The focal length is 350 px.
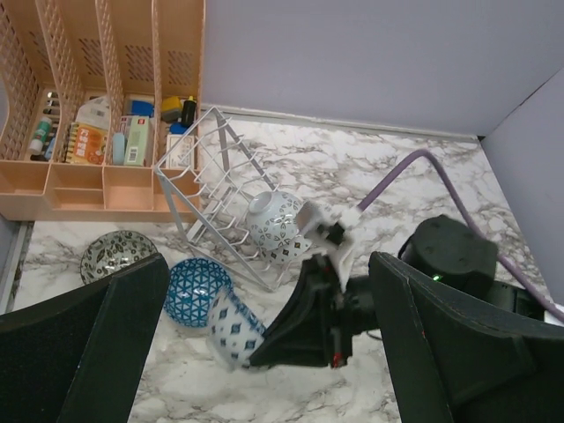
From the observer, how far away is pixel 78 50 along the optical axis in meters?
0.66

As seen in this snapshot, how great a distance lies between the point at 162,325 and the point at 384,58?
717 millimetres

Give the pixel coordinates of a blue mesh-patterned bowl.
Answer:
[196, 291]

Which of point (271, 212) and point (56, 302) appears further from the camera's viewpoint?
point (271, 212)

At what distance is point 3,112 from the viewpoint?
578mm

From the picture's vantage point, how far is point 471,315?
79 mm

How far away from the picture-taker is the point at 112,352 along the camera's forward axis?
0.330 feet

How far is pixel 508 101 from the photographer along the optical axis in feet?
3.11

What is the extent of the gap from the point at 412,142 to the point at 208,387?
0.79 metres

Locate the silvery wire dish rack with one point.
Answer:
(220, 181)

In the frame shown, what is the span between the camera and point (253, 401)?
0.56 metres

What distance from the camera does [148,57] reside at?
0.70 metres

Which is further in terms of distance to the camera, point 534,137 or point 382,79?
point 534,137

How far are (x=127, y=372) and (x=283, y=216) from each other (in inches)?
17.17

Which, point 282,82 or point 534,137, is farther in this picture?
point 534,137

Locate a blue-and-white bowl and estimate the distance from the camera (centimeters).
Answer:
[233,328], 36.3 centimeters

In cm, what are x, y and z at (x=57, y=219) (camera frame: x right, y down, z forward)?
(-40.4, 0.7, 60.8)

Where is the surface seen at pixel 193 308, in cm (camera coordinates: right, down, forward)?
(-15.0, 15.2, 56.4)

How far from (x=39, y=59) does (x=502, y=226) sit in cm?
112.0

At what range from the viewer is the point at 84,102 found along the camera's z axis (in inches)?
28.82
